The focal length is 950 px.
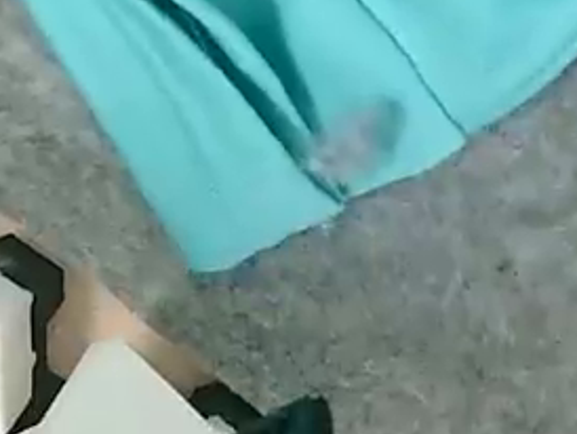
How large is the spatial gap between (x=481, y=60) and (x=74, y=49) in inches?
2.93

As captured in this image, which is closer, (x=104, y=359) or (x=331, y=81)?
(x=331, y=81)

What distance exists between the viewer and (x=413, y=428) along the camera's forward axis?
20.6 cm

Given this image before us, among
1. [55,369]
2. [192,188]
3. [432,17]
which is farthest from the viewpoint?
[55,369]

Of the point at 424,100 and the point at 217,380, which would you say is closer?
the point at 424,100

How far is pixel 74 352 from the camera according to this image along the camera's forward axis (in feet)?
0.710

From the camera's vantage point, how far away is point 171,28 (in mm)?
175

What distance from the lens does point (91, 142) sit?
7.51 inches

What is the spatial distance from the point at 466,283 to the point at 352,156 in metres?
0.035

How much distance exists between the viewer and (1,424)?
0.202m

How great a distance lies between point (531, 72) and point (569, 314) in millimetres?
52

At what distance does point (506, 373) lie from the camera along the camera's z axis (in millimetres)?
197

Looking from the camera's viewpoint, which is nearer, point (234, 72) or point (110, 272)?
point (234, 72)

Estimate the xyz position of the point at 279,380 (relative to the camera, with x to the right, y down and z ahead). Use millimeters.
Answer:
(-2, 35, 205)

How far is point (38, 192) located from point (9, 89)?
0.021m

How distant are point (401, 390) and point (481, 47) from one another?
76 mm

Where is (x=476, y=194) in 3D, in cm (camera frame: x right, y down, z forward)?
(3.6, -0.4, 18.1)

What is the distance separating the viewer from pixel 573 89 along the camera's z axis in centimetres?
17.0

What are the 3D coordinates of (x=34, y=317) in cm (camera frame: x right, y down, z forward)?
(-5.3, 2.1, 20.8)

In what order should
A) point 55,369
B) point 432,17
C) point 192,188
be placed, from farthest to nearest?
point 55,369 → point 192,188 → point 432,17

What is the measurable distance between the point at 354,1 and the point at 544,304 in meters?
0.071

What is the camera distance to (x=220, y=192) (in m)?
0.189

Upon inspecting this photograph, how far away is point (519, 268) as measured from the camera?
0.611 ft
